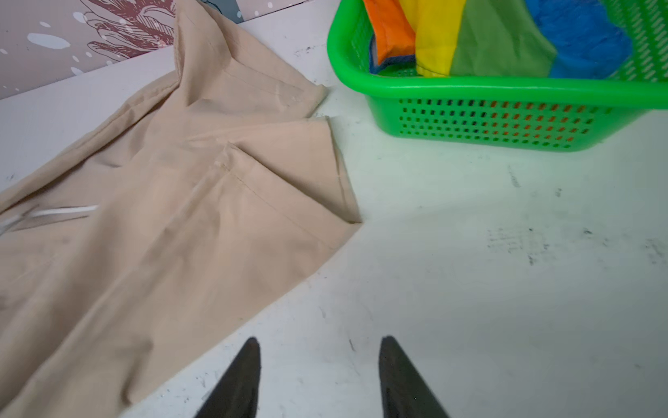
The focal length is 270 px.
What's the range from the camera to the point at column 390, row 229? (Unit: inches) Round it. 10 inches
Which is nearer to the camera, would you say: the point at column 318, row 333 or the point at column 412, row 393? the point at column 412, row 393
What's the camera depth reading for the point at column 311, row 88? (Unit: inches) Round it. 13 inches
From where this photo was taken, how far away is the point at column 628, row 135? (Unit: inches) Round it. 10 inches
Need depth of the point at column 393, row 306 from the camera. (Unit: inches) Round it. 9 inches
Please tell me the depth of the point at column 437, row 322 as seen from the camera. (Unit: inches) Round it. 8 inches
